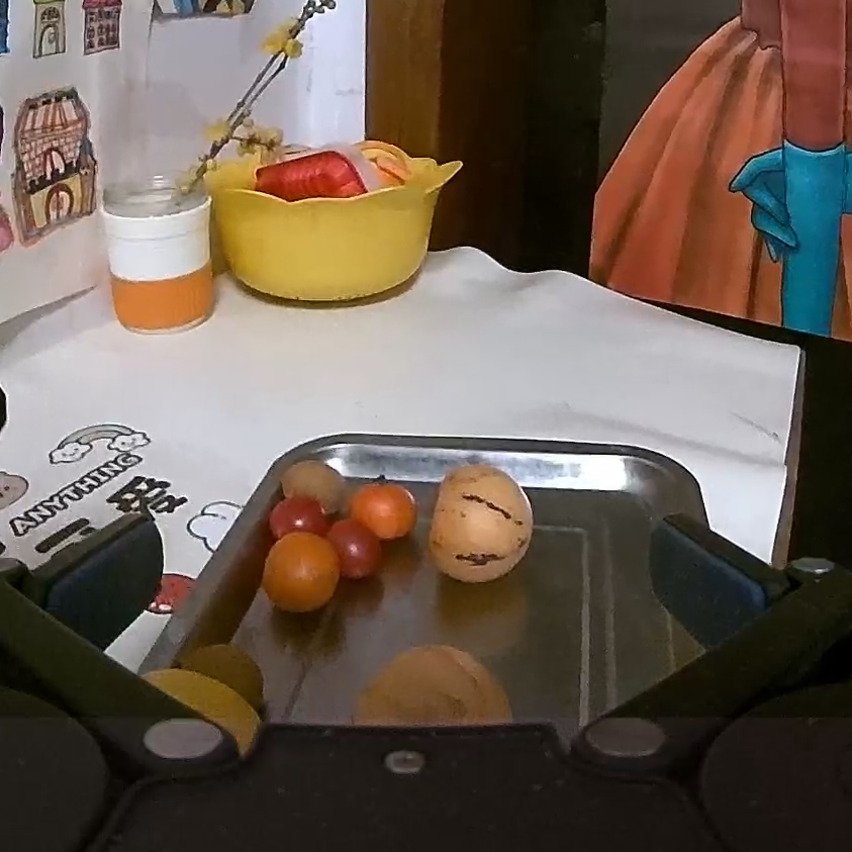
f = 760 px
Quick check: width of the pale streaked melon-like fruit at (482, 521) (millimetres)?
~39 millimetres
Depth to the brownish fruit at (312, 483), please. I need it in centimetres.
~33.5 centimetres
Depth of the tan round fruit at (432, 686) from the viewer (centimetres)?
~19.0 centimetres
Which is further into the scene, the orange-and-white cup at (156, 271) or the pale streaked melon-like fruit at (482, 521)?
the orange-and-white cup
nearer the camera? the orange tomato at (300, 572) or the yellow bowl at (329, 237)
the orange tomato
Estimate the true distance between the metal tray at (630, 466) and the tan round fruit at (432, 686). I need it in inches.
~7.5 inches
